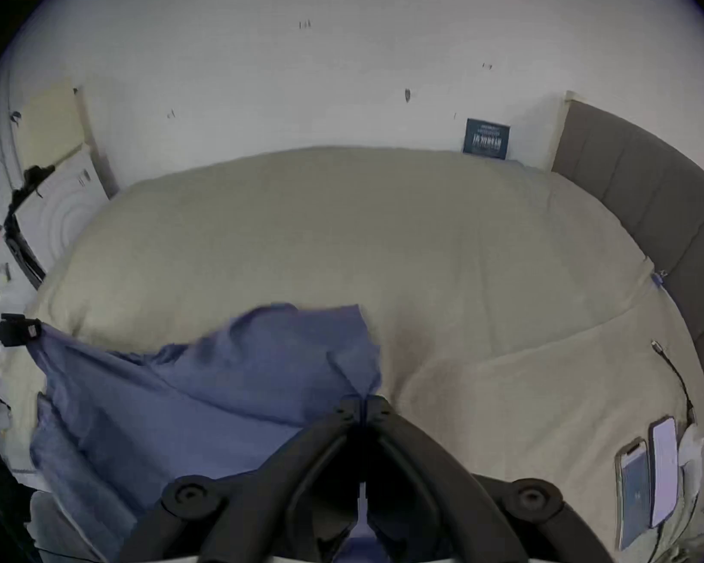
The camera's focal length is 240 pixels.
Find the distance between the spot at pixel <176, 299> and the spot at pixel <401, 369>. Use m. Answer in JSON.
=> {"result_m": 0.328}
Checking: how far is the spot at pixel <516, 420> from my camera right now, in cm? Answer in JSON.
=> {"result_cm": 17.6}
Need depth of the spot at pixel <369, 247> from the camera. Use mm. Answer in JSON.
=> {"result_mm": 354}
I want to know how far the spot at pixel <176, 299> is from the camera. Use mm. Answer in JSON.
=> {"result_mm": 308}
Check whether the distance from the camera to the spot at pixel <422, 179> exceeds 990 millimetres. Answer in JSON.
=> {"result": false}
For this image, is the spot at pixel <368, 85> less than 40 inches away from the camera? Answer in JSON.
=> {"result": true}
